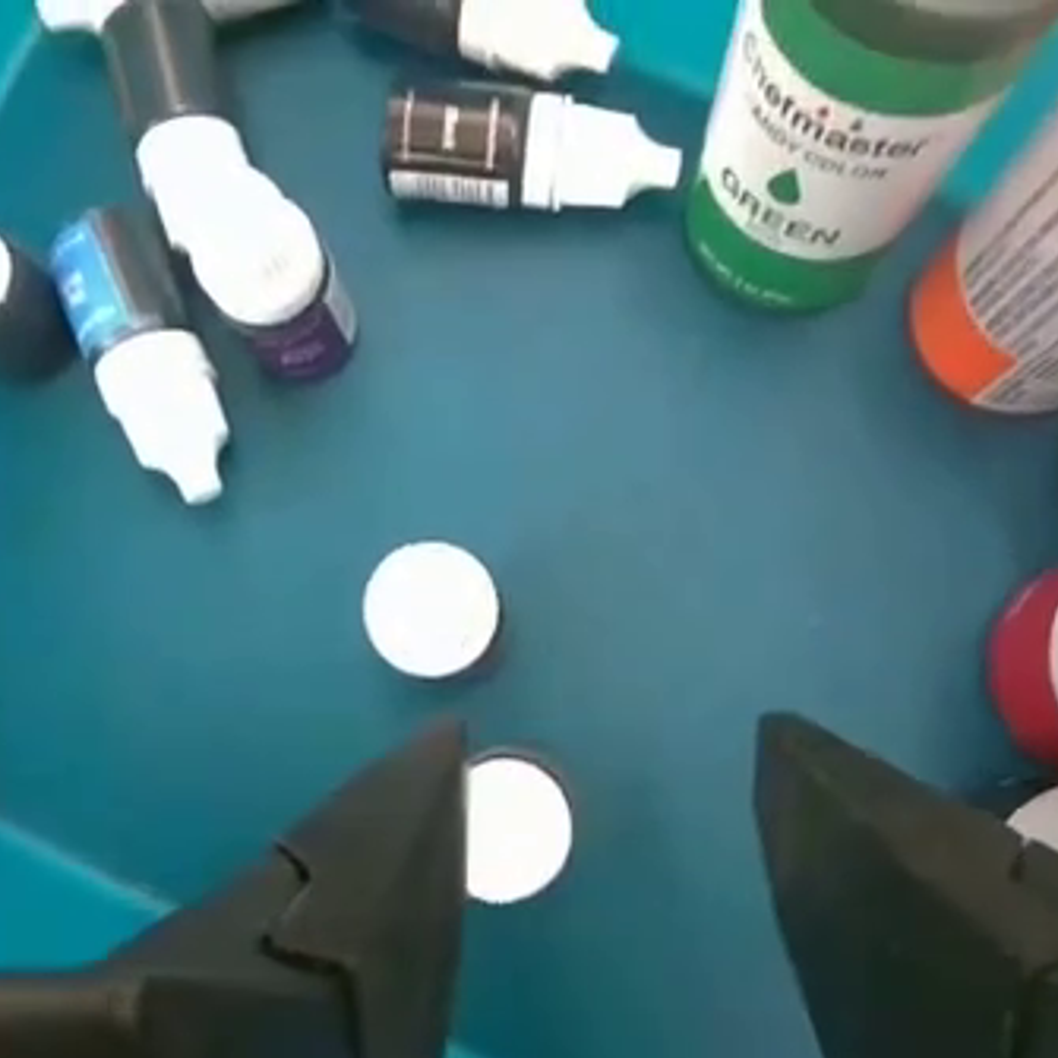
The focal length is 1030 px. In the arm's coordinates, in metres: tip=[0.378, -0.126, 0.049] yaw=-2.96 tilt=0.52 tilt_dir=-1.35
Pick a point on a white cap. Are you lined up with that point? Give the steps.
White cap: at (431, 595)
Going straight down, the gripper lands at: (587, 749)
Error right in the picture ≈ -0.021 m
Error up in the picture ≈ 0.019 m
Picture right, in the arm's axes = (cos(yaw), sin(yaw)) = (cos(-2.96), sin(-2.96)) = (-0.984, -0.181)
Picture up, in the arm's axes = (-sin(yaw), cos(yaw)) = (0.181, -0.984)
Move = error right · picture right + error up · picture up = -0.021 · (-0.984, -0.181) + 0.019 · (0.181, -0.984) = (0.024, -0.015) m
New position = tip + move = (0.378, -0.126) + (0.024, -0.015) = (0.402, -0.141) m
Length of the move = √(0.024² + (-0.015)²) = 0.028 m
Lined up (within 0.02 m)? 0.028 ≥ 0.02, so no
